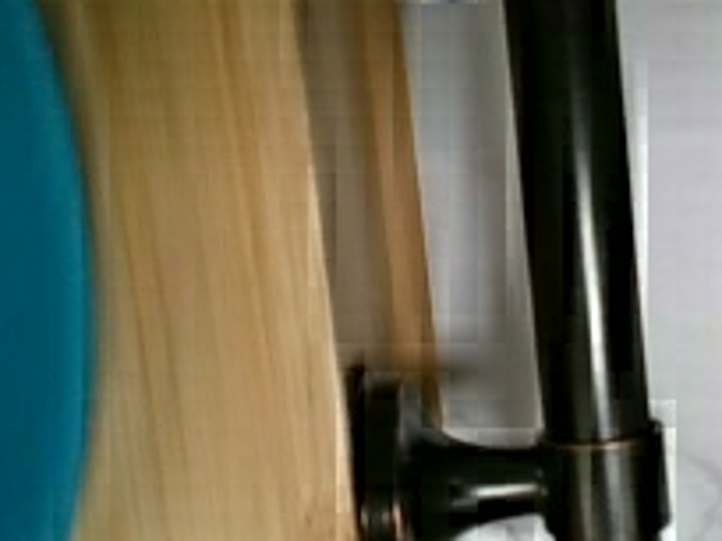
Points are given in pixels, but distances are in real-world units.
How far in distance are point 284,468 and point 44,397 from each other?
0.037 m

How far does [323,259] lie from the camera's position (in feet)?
0.545

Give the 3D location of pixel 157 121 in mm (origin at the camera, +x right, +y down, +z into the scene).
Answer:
(-30, -22, 167)

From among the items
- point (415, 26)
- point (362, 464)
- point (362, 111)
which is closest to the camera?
point (362, 464)

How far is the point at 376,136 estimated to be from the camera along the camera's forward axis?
27.1cm

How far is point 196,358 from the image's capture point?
0.170 m

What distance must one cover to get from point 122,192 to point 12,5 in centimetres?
3.3

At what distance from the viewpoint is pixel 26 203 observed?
151 mm

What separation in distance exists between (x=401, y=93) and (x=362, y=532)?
0.137 m

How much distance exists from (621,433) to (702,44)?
0.406 ft

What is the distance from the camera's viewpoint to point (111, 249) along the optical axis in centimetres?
17.0

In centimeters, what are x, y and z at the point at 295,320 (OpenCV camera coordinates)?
(-1.0, 0.7, 16.7)

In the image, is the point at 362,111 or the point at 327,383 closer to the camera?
the point at 327,383

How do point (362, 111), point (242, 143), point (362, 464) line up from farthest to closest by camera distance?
point (362, 111)
point (362, 464)
point (242, 143)

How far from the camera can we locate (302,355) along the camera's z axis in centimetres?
16.8

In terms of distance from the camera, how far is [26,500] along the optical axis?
15.5cm

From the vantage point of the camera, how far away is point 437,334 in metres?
0.292

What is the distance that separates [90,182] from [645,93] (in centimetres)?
16.3

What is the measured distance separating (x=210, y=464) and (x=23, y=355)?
0.034 meters

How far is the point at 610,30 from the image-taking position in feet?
0.649

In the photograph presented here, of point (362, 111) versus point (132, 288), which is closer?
point (132, 288)

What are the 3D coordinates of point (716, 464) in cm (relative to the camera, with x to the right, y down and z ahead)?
(9.6, 5.3, 28.6)

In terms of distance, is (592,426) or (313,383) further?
(592,426)
